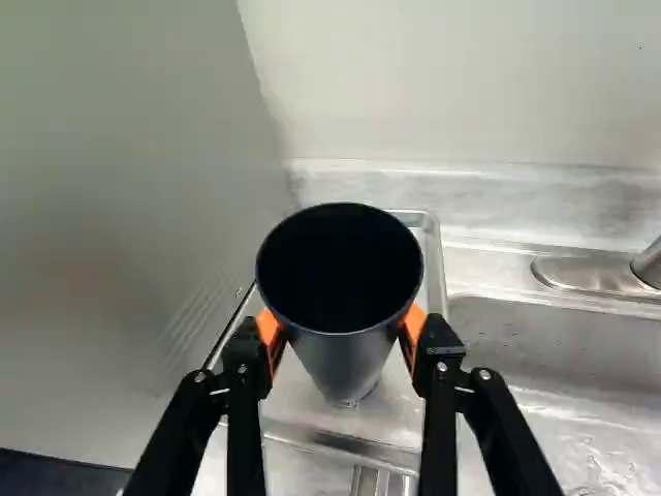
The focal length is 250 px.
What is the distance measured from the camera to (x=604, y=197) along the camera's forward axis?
1.020 feet

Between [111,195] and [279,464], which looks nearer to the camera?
[111,195]

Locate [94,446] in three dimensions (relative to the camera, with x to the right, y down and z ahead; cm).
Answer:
(-17.1, 13.2, 16.4)

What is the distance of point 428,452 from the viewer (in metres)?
0.09

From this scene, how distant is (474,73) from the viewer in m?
0.28

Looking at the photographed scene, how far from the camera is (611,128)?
0.917 ft

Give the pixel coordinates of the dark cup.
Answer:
[343,362]

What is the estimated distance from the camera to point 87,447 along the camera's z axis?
0.16 m

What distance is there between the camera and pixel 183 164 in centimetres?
20.3

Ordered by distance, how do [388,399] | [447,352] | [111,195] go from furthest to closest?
[388,399] > [111,195] > [447,352]

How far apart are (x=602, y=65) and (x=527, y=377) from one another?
1.358 ft

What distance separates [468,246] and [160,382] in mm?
399

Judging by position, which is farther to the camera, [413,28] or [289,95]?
[289,95]

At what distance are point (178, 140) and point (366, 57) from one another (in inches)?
9.43

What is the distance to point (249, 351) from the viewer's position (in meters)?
0.12

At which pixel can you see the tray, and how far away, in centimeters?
(298,399), 24.2 centimeters

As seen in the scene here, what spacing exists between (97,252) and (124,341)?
0.224 ft

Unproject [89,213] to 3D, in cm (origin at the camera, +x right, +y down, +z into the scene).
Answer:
(-15.1, -2.6, 14.6)

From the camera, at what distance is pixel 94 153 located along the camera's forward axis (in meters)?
0.14
